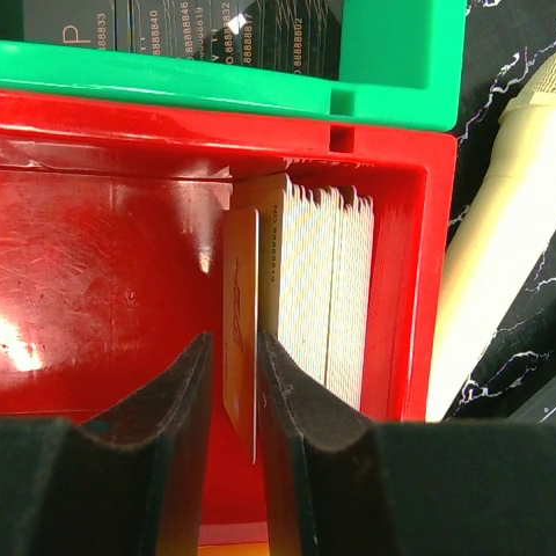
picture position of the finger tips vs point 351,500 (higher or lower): Higher.
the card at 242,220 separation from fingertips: 5 cm.
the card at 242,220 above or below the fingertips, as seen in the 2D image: Above.
